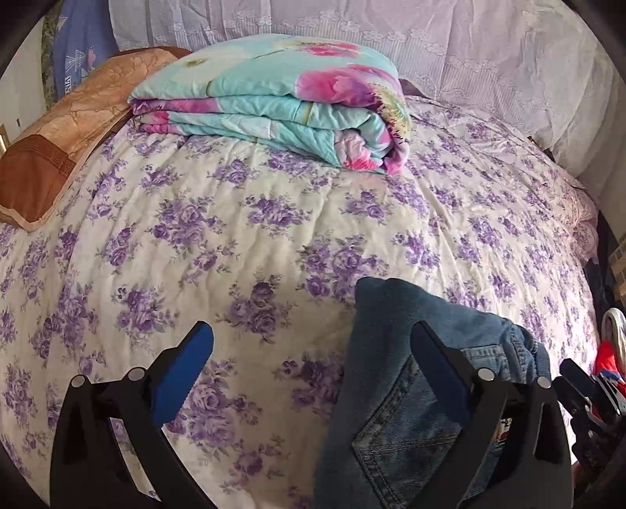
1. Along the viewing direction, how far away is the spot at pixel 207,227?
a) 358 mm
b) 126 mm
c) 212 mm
c
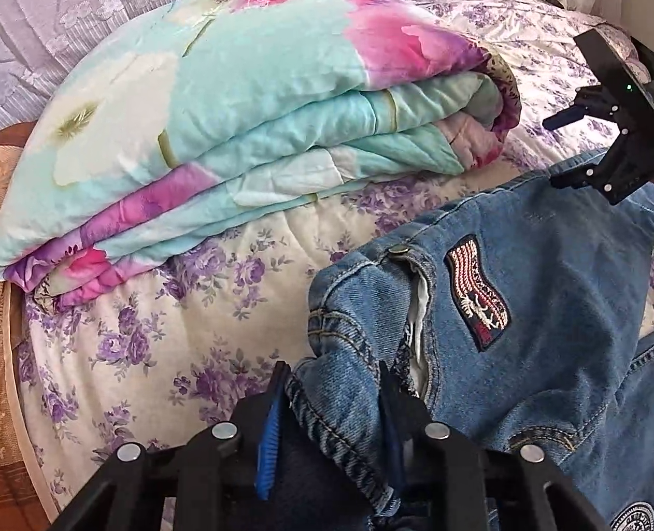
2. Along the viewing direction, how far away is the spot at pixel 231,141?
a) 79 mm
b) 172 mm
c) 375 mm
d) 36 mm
b
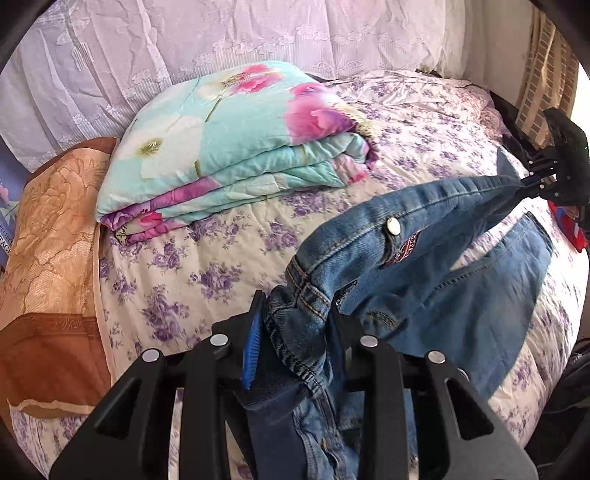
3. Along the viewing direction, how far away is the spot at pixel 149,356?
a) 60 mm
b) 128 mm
a
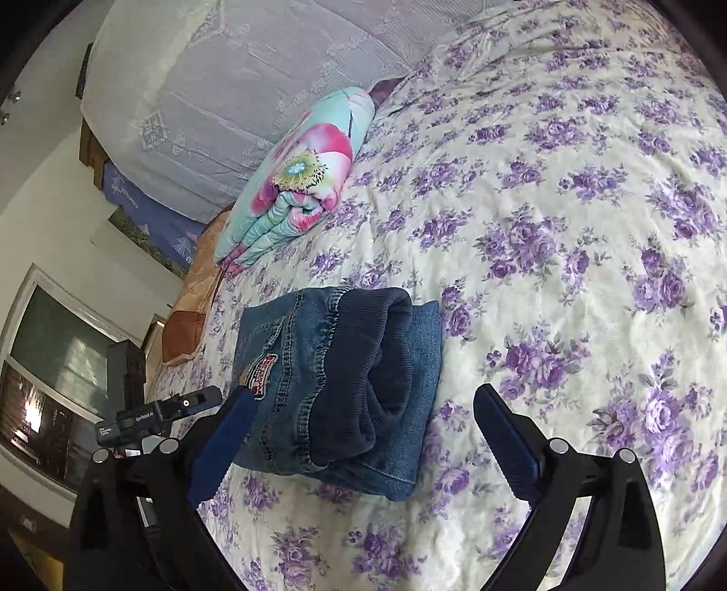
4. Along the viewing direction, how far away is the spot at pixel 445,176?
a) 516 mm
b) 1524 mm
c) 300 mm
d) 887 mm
c
